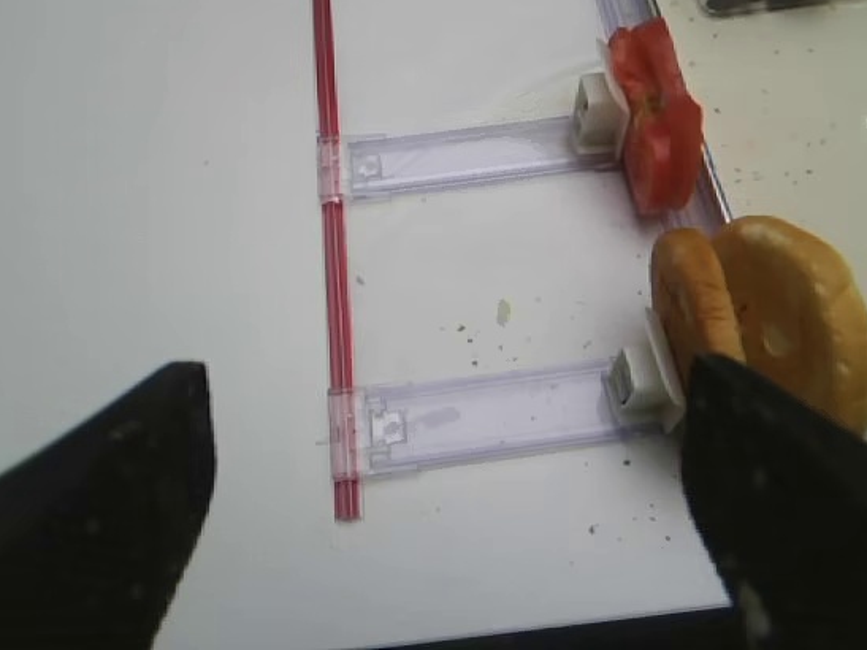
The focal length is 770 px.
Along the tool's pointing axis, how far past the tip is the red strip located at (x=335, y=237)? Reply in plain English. Approx. 257 mm.
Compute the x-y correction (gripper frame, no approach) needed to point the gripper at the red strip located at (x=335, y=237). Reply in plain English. The gripper should go 53 mm to the left and 73 mm down.
